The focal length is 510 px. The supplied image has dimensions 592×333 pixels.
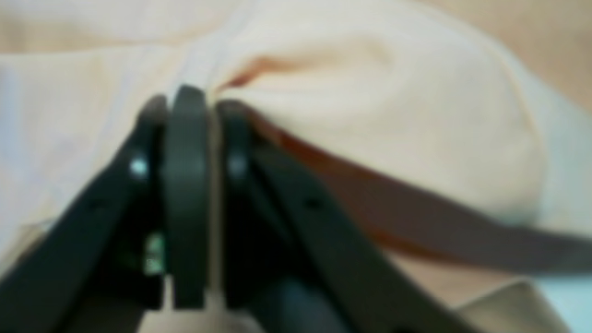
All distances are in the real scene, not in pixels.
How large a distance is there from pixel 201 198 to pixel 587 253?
4.98 inches

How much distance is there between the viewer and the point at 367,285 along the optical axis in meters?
0.07

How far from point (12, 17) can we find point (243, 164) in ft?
0.56

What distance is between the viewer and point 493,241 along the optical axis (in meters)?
0.17

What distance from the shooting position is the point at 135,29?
199mm

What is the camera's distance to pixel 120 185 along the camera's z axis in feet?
0.29

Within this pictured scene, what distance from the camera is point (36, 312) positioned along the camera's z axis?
59 millimetres

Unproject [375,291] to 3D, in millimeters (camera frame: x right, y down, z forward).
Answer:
(10, 16, 68)

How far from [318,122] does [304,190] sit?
4.8 cm

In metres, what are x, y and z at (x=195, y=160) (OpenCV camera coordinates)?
(-0.019, -0.001, 0.092)

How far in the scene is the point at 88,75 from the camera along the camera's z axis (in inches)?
7.69

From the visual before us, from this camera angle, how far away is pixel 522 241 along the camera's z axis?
6.59 inches

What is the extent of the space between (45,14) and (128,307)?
168 millimetres

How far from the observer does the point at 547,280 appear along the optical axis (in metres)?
0.17

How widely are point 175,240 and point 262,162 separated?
0.02 metres

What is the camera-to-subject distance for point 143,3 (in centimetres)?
19.8

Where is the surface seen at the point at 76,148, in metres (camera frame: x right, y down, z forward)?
(-0.092, -0.008, 0.198)
